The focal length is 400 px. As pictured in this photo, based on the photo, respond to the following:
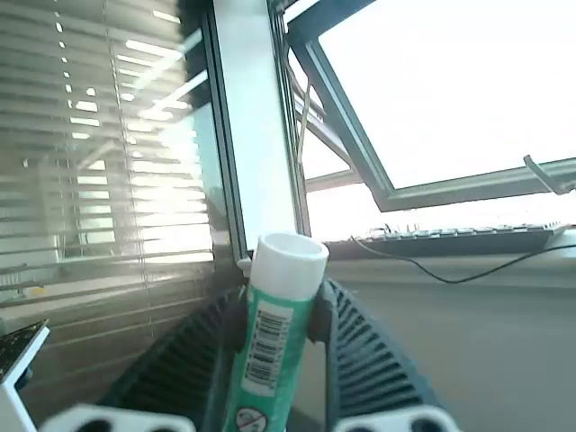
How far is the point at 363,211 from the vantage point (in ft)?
3.365

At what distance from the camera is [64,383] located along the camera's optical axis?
56.4 centimetres

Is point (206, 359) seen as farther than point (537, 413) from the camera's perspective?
No

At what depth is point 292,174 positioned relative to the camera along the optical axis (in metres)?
0.836

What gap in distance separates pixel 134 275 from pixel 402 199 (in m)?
0.585

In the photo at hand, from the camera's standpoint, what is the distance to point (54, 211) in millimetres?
579

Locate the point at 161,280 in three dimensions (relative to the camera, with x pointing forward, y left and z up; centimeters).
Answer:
(66.4, 22.5, -10.4)

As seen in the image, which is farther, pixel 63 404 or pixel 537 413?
pixel 63 404

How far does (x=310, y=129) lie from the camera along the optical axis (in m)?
1.082

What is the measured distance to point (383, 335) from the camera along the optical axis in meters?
0.102

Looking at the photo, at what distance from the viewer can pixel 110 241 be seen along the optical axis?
622 mm

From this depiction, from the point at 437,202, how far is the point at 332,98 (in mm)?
320

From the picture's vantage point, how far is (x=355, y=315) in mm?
110

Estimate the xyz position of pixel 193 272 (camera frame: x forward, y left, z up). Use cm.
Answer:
(69.8, 18.3, -9.6)

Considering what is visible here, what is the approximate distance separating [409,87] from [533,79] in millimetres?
219

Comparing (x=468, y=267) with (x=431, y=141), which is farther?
(x=431, y=141)

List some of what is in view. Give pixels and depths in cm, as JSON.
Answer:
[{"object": "white plastic cap", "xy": [289, 268], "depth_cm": 11.6}]

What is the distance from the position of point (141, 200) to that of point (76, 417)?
63.1cm
